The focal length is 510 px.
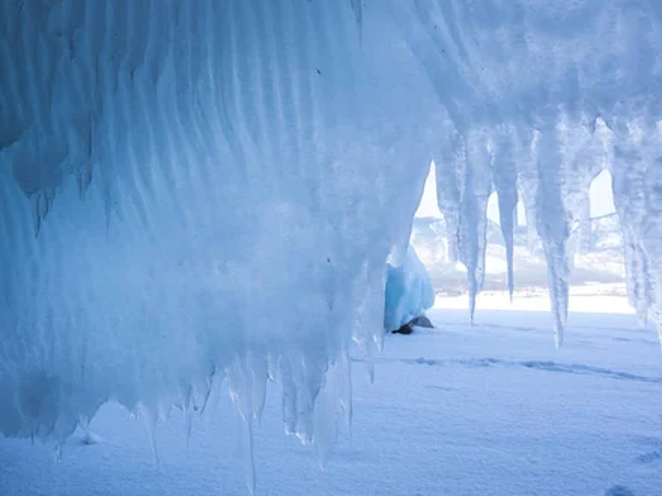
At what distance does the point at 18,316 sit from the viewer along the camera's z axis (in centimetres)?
220

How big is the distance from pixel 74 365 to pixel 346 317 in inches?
53.1

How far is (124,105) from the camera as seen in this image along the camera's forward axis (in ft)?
5.62

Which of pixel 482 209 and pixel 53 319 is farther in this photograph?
pixel 53 319

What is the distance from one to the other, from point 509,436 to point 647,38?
8.22 ft

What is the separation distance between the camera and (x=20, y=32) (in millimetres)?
1649

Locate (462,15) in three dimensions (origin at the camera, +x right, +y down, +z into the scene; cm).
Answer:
(34, -61, 135)

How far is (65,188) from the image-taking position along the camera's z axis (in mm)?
1945

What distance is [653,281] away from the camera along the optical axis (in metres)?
1.34

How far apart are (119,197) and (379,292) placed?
1.02 metres

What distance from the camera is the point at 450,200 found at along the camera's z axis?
1534mm

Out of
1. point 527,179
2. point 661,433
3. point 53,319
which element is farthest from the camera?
point 661,433

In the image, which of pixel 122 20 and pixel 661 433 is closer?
pixel 122 20

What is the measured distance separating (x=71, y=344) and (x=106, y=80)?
1184 mm

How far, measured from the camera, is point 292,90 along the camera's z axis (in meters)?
1.57

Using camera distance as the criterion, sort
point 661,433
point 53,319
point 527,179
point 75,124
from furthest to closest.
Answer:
point 661,433 → point 53,319 → point 75,124 → point 527,179

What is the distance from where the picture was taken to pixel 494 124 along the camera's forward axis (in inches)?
55.3

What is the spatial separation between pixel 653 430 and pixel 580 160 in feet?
8.43

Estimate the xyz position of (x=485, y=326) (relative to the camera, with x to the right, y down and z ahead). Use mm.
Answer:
(2663, 1374, 8822)

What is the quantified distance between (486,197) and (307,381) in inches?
33.0

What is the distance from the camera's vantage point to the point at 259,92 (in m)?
1.60

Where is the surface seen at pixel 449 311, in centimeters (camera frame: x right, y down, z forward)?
(299, 163, 1292)

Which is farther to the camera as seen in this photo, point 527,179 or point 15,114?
point 15,114
